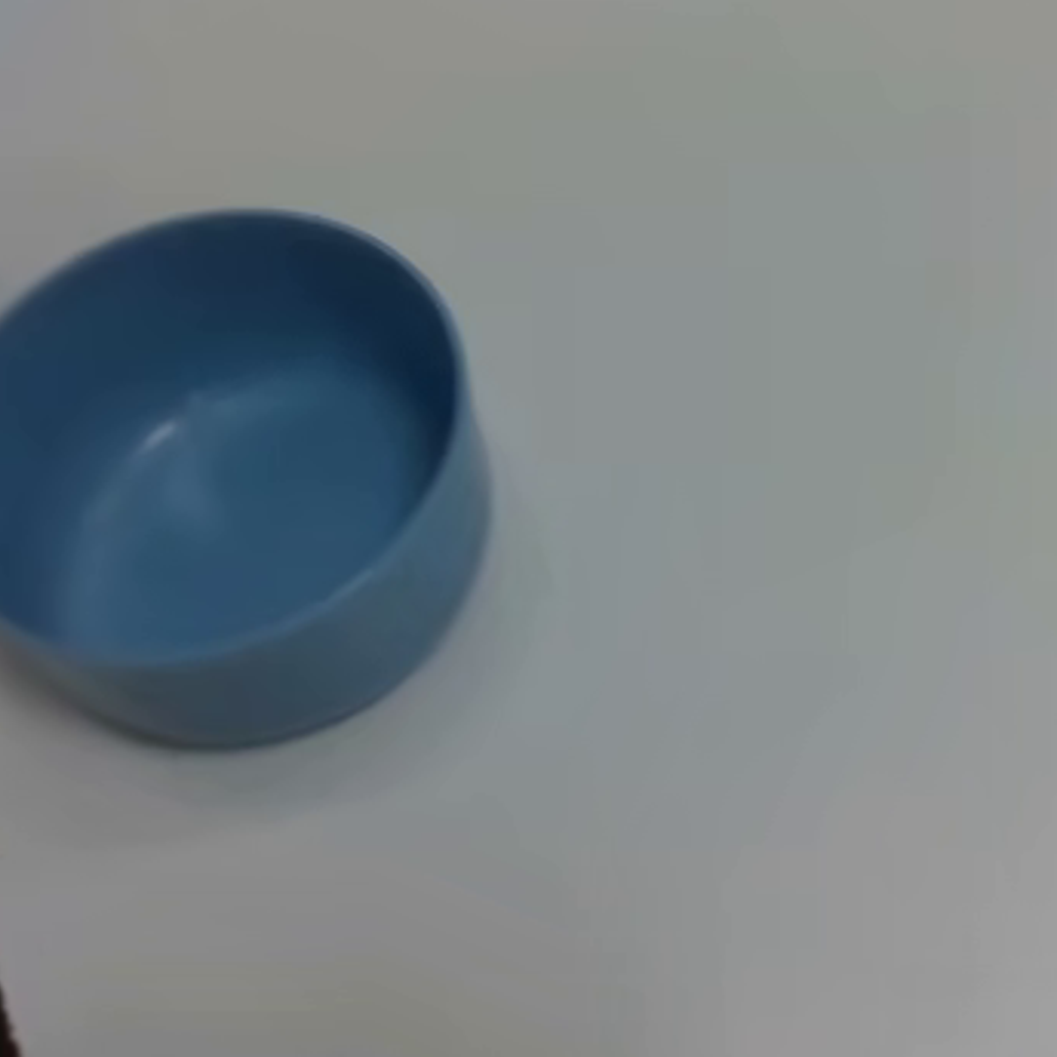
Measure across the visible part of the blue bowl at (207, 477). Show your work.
Real size ~ 11.3 cm
Opposite edges: (127, 233), (294, 735)
Size in pixels = sqrt((294 - 127)**2 + (735 - 233)**2) = 529 px
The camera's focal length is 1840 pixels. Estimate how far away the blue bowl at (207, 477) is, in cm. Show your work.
Depth = focal length * real size / size in pixels = 1840 * 11.3 / 529 = 39.3 cm
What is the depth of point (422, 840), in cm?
35.3
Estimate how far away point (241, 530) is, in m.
0.40
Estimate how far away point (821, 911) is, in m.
0.34
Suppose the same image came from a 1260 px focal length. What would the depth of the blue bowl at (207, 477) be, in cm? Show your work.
Depth = focal length * real size / size in pixels = 1260 * 11.3 / 529 = 26.9 cm
